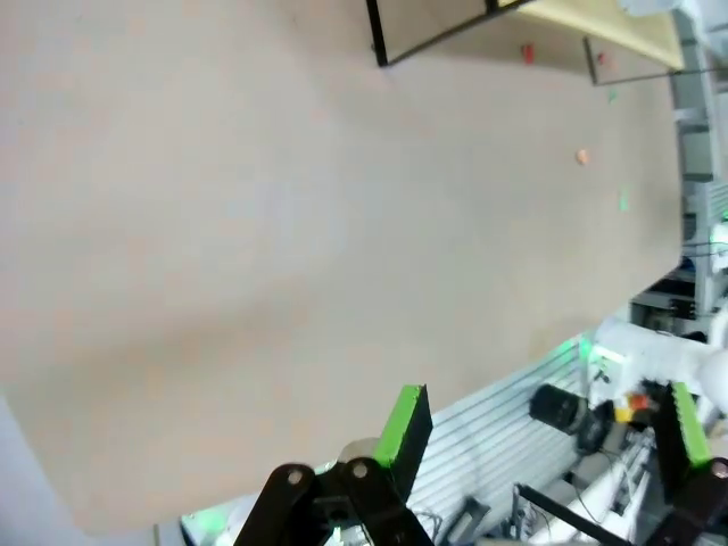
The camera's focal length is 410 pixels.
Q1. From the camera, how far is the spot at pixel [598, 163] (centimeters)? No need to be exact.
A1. 60 cm, roughly.

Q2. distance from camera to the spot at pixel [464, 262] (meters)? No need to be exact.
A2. Somewhere near 0.48 m.

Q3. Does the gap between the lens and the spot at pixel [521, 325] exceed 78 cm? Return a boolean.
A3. false

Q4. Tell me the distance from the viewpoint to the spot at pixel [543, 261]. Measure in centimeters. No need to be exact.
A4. 56 cm.

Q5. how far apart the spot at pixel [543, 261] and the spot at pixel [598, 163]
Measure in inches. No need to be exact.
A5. Straight line: 9 in.

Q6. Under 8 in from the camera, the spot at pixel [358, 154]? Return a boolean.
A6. false

